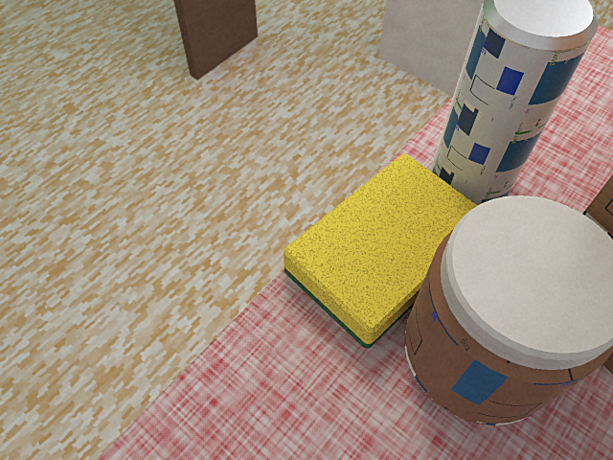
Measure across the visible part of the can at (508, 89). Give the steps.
True size ≈ 5.1 cm
Opposite edges: (464, 65), (551, 113)
Size in pixels = √((551 − 464)² + (113 − 65)²) = 99 px
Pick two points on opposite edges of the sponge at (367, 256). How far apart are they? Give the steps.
True size ≈ 10.8 cm
Opposite edges: (321, 306), (441, 179)
Size in pixels = √((441 − 321)² + (306 − 179)²) = 175 px
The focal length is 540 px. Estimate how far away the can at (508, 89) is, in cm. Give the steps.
Depth = focal length × true size / size in pixels = 540 × 5.1 / 99 = 27.8 cm
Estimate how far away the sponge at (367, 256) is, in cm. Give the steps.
Depth = focal length × true size / size in pixels = 540 × 10.8 / 175 = 33.3 cm
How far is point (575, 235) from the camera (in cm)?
22.8
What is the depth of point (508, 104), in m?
0.27
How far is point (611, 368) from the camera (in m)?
0.29
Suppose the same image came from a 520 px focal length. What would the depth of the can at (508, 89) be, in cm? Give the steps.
Depth = focal length × true size / size in pixels = 520 × 5.1 / 99 = 26.8 cm
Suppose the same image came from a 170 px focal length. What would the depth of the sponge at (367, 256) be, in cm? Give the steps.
Depth = focal length × true size / size in pixels = 170 × 10.8 / 175 = 10.5 cm
